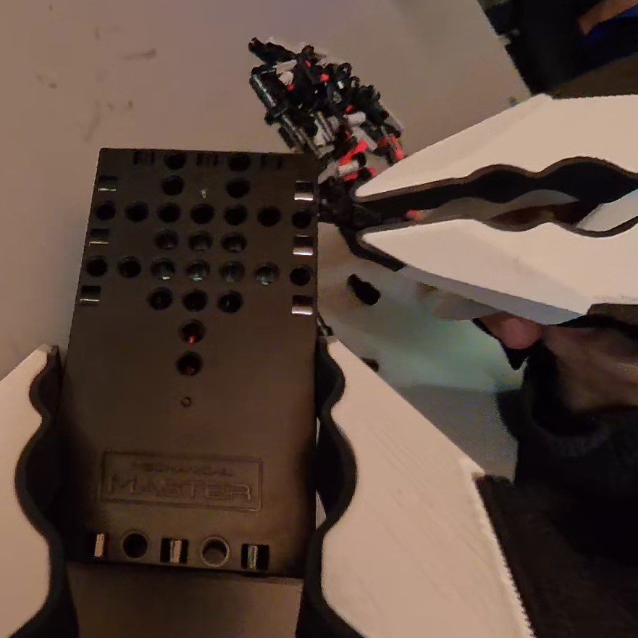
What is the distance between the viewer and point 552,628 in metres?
0.072

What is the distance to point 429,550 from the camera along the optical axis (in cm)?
8.1

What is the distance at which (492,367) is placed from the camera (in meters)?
0.367

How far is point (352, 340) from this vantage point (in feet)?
0.856

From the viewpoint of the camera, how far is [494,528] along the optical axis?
0.087 meters

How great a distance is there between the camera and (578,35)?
241.7cm

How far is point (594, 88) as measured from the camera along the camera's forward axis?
0.663ft

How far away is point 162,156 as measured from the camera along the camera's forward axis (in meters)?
0.151
